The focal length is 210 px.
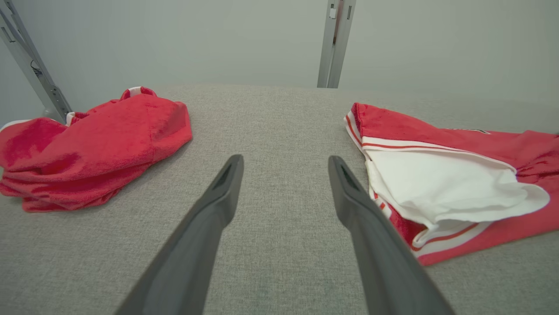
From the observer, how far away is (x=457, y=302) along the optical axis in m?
0.15

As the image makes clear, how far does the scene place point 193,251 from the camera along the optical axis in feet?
0.20

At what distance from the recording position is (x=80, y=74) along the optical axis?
2.438 ft

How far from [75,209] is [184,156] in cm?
11.3

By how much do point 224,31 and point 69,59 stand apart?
0.57m

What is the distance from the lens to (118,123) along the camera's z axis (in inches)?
8.80

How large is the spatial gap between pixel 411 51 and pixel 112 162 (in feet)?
2.75

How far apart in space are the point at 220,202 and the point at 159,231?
0.492 ft

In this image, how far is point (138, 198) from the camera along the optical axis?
21.1cm

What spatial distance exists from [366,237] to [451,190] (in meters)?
0.20

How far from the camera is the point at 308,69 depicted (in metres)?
0.73

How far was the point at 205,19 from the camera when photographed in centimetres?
64.2

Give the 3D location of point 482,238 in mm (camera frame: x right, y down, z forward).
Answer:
(179, 78, 179)

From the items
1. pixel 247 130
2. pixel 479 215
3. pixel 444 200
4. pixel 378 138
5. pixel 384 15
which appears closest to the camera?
pixel 479 215

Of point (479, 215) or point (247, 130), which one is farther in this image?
point (247, 130)

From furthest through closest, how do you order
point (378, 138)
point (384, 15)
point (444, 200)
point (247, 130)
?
point (384, 15), point (247, 130), point (378, 138), point (444, 200)

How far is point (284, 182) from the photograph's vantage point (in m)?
0.23

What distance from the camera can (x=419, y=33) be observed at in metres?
0.65

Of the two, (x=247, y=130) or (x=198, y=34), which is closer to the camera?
(x=247, y=130)

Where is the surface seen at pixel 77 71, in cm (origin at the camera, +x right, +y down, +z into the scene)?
(-72.9, -28.5, 73.7)

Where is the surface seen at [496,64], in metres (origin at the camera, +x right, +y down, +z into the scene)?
(0.753, -0.297, 0.698)

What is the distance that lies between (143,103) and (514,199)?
38.5 centimetres
